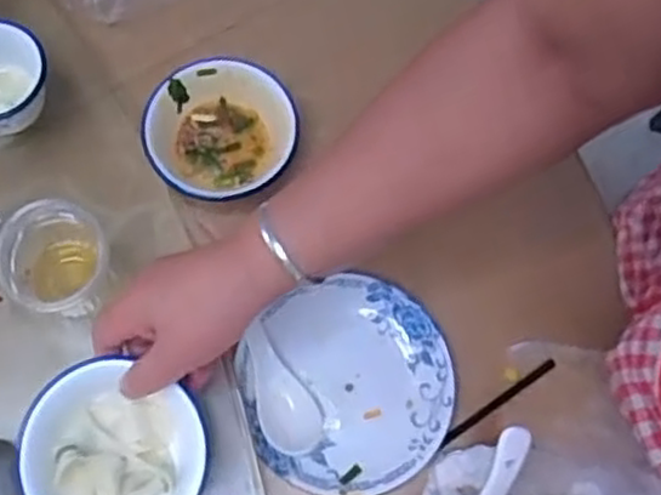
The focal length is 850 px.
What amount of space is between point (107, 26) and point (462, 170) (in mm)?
366

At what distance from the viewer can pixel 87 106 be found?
66.3cm

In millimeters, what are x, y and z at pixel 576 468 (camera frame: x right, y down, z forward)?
(166, 150, 608)

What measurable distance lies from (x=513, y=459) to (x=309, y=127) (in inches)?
12.05

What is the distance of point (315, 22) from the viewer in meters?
0.691

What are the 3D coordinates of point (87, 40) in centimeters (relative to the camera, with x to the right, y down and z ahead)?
(-19.7, -16.8, 66.6)

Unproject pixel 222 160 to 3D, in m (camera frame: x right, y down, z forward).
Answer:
(-0.084, -0.067, 0.647)

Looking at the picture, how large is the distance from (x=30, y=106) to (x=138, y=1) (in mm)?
148

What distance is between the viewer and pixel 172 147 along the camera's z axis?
2.141 feet

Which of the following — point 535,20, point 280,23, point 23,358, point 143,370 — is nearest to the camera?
point 535,20

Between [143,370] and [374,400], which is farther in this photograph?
[374,400]

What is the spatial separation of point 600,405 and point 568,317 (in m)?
0.064

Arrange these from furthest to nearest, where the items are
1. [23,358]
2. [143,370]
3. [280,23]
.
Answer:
[280,23] → [23,358] → [143,370]

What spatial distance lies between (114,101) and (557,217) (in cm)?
35.3

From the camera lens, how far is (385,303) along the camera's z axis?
62.0 cm

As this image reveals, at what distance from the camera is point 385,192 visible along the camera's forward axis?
1.475 ft

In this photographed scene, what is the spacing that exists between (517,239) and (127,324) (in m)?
0.300

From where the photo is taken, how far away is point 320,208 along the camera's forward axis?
46.7 centimetres

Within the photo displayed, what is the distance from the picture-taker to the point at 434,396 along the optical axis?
60.7 cm

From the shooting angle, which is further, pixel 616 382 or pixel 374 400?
pixel 374 400

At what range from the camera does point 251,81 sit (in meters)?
0.641

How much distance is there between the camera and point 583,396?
24.53 inches
